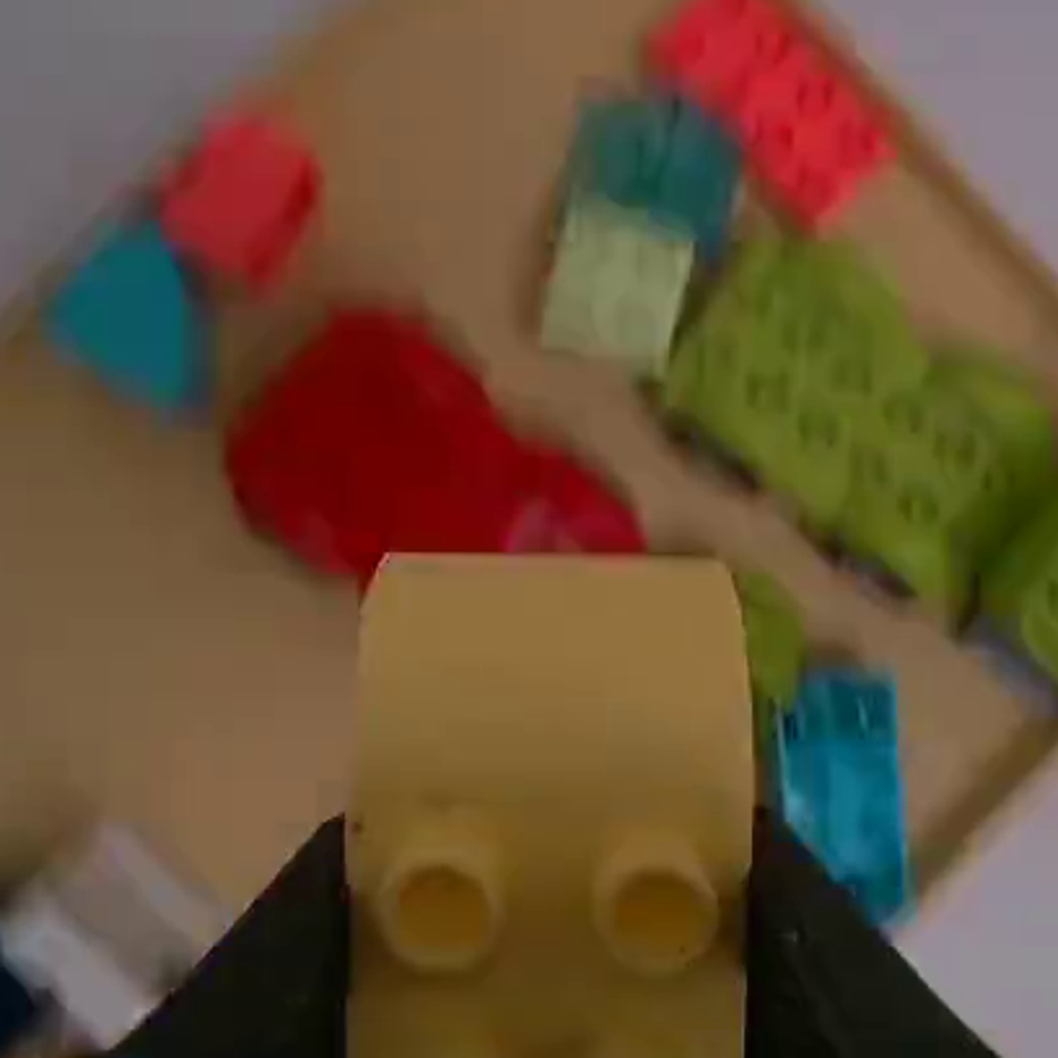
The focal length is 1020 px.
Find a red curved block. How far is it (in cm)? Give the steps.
Position in the image: (239, 203)
Edge pixels: (200, 267), (276, 129)
Size in the image = sqrt((276 - 200)^2 + (267 - 129)^2) = 158 px
True size: about 3.5 cm
Depth = focal length * true size / size in the image = 1020 * 3.5 / 158 = 22.6 cm
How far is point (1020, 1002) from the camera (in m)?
0.281
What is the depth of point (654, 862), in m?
0.077
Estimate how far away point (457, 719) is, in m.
0.083
